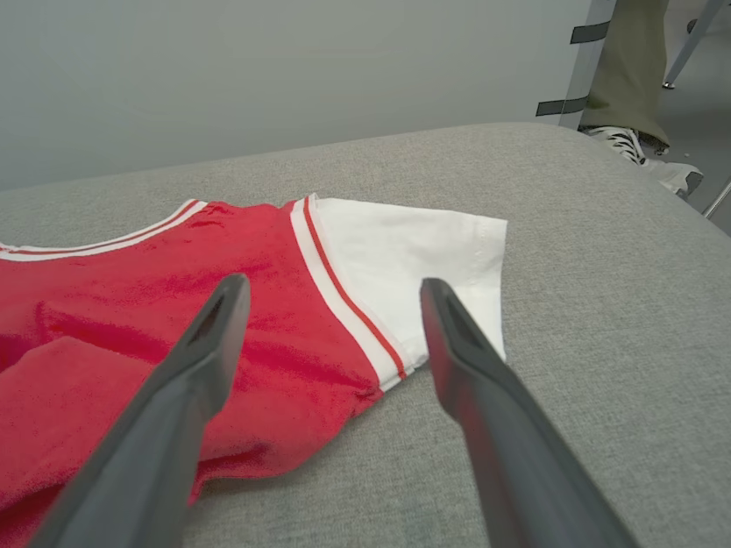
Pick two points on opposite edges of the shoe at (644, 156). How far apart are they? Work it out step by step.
Actual size ≈ 19.0 cm
Opposite edges: (595, 127), (696, 187)
Apparent size = sqrt((696 - 595)^2 + (187 - 127)^2) = 117 px
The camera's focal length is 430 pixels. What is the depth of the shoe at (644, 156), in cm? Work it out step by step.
Distance = focal length * actual size / apparent size = 430 * 19.0 / 117 = 69.8 cm
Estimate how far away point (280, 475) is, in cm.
17.7
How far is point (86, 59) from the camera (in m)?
0.481
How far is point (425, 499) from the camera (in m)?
0.167
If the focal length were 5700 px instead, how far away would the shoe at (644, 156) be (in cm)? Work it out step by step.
Distance = focal length * actual size / apparent size = 5700 * 19.0 / 117 = 925.6 cm
